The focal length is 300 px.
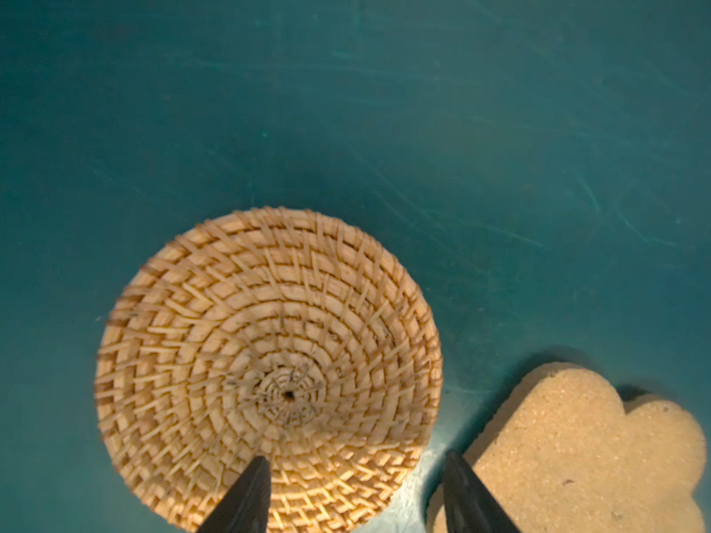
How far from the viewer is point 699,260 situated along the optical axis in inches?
4.51

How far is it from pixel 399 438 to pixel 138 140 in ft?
0.357

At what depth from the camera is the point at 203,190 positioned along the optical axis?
87 mm

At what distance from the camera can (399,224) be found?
0.096 meters

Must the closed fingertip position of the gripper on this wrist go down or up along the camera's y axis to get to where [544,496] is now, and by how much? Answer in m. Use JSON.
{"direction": "down", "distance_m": 0.025}

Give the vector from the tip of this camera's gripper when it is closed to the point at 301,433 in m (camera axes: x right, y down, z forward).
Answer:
(-0.016, -0.010, 0.001)

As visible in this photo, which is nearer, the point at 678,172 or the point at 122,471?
the point at 122,471

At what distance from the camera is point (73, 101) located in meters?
0.082

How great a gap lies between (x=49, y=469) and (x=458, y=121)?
15.9 centimetres

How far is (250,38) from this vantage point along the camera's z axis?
87 mm

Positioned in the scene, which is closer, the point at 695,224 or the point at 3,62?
the point at 3,62

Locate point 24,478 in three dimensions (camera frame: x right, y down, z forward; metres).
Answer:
(-0.099, 0.059, 0.084)

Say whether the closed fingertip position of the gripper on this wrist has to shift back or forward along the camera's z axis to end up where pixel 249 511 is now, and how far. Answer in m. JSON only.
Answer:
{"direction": "back", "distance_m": 0.017}

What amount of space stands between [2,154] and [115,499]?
9.7 cm

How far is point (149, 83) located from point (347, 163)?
0.056 meters

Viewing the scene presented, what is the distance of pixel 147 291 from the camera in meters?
0.079

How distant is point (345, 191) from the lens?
93 mm

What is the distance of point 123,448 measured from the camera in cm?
8.0

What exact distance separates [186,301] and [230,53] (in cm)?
6.4

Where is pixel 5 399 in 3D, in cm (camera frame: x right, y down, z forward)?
(-10.0, 3.5, 8.3)

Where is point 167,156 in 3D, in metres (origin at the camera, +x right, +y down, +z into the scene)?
(-0.052, -0.028, 0.085)

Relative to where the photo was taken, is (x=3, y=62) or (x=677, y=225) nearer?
(x=3, y=62)

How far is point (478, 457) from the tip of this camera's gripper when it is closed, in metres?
0.048

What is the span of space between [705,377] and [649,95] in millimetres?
107

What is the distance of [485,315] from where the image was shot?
10.3 cm
